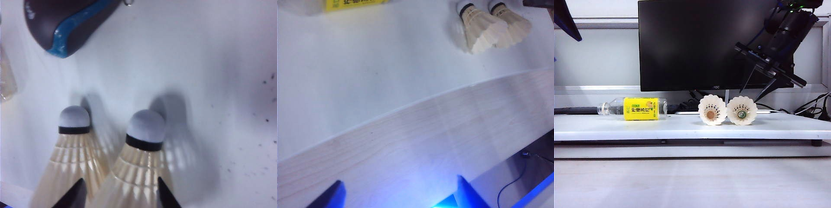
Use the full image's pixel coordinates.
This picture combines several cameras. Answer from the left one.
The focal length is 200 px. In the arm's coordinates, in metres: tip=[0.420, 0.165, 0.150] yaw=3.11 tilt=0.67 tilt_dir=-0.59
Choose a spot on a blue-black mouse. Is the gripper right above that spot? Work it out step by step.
Blue-black mouse: pixel (65, 21)
Spot straight below the gripper: (163, 149)
Gap right in the image ≈ -0.070 m
Gap up in the image ≈ 0.081 m
Image right, in the arm's axes = (cos(yaw), sin(yaw)) = (cos(3.11), sin(3.11)) = (-1.000, 0.032)
Image up, in the arm's axes = (-sin(yaw), cos(yaw)) = (-0.032, -1.000)
Move = gap right * image right + gap up * image up = -0.070 * (-1.000, 0.032) + 0.081 * (-0.032, -1.000) = (0.067, -0.083) m
New position = tip + move = (0.420, 0.165) + (0.067, -0.083) = (0.487, 0.082) m
Length of the move = sqrt(0.067^2 + (-0.083)^2) = 0.107 m
Lined up (within 0.02 m)? 0.107 >= 0.02, so no
